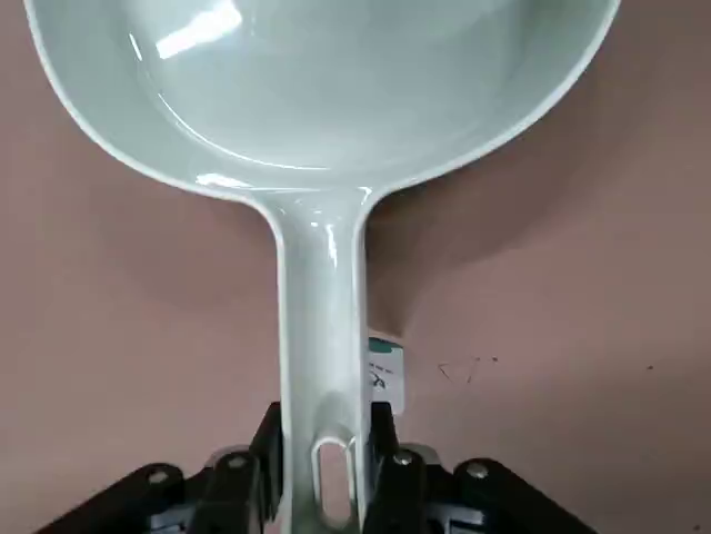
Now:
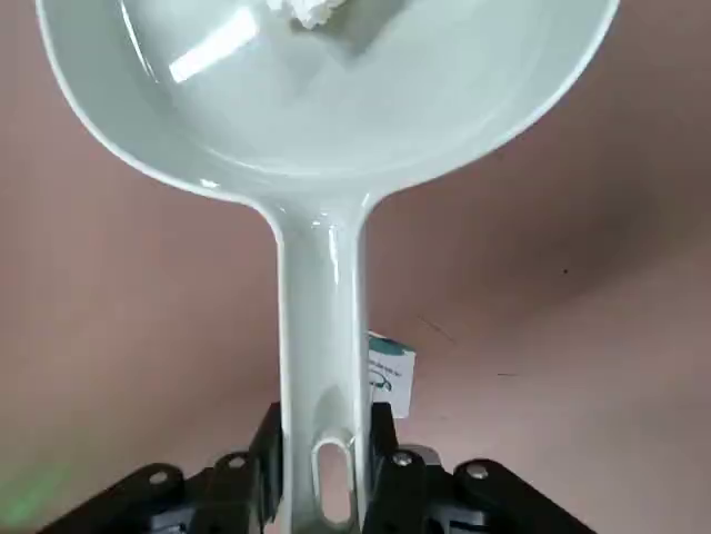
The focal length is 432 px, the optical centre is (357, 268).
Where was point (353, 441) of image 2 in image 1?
moved
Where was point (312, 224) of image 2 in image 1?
moved
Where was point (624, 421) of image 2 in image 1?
out of view
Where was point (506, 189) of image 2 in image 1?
[646, 411]
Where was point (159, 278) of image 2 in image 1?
[99, 430]
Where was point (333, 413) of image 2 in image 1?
moved
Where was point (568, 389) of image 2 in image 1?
out of view
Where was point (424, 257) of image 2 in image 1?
hidden
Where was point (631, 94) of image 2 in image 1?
out of view
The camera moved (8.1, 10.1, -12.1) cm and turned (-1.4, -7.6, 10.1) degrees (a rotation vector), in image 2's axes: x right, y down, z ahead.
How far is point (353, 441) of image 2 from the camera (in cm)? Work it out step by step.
In image 1: it moved, so can't triangulate
Estimated depth ≈ 13.4 cm
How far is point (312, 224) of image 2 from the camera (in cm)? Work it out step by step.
In image 1: it moved, so can't triangulate
Estimated depth ≈ 14.9 cm
